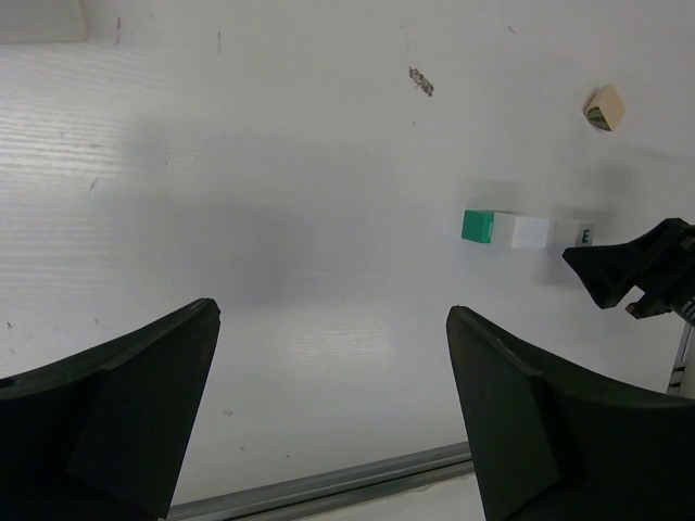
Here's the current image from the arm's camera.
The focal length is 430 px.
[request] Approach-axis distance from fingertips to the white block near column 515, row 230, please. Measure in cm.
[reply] 18.9 cm.
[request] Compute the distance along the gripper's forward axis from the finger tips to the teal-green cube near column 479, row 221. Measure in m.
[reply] 0.215 m.
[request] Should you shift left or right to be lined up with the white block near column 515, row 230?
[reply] Right.
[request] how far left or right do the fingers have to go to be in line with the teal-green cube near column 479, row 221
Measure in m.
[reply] Right 0.132 m.
